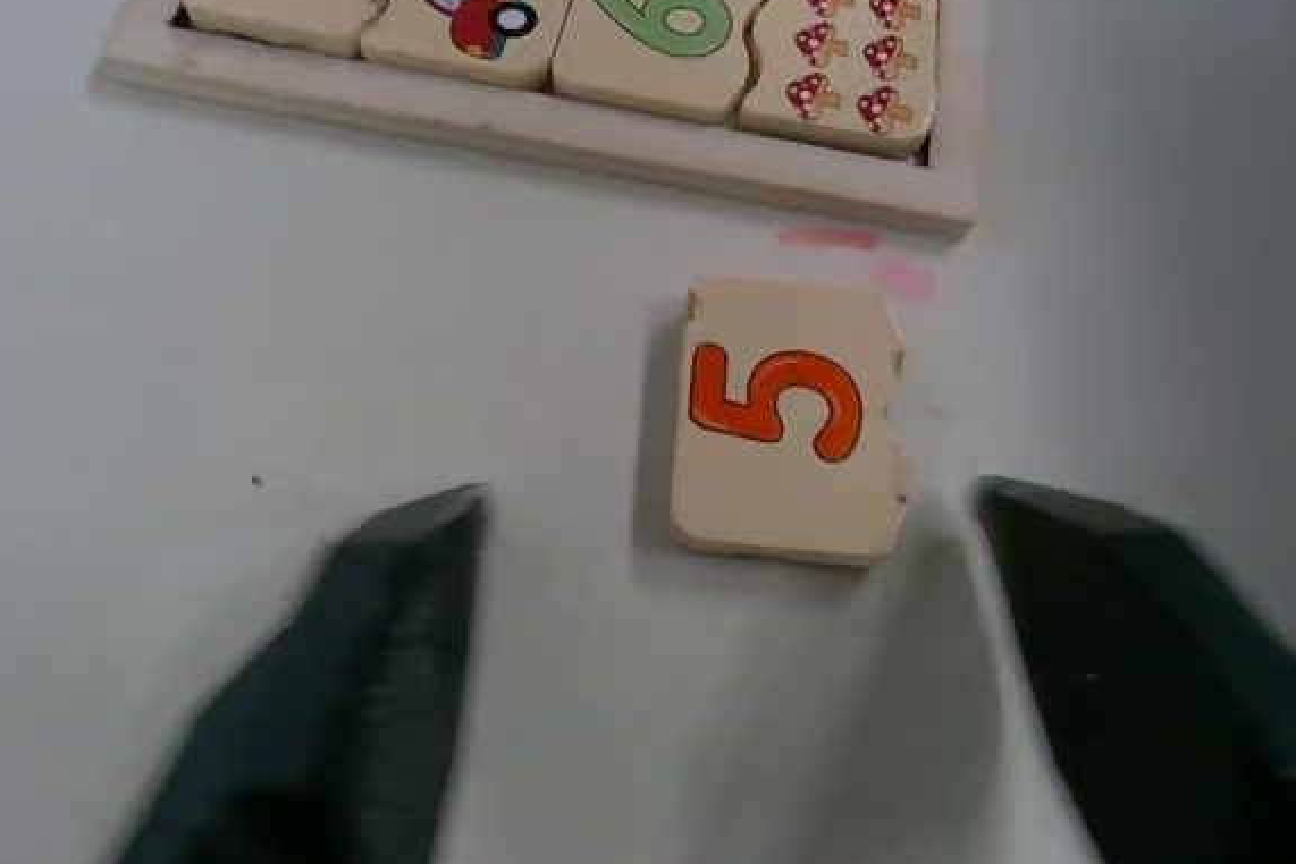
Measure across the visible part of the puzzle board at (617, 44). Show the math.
True size ≈ 13.0 cm
Endpoints: (115, 28), (984, 56)
Size in the image = √((984 - 115)² + (56 - 28)²) = 869 px
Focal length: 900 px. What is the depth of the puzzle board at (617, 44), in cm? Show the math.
Distance from the camera = focal length · true size / size in the image = 900 · 13.0 / 869 = 13.5 cm
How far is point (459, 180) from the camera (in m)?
0.122
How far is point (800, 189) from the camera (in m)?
0.124
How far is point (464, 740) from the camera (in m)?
0.093
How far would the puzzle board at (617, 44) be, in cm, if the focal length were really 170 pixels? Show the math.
Distance from the camera = focal length · true size / size in the image = 170 · 13.0 / 869 = 2.5 cm
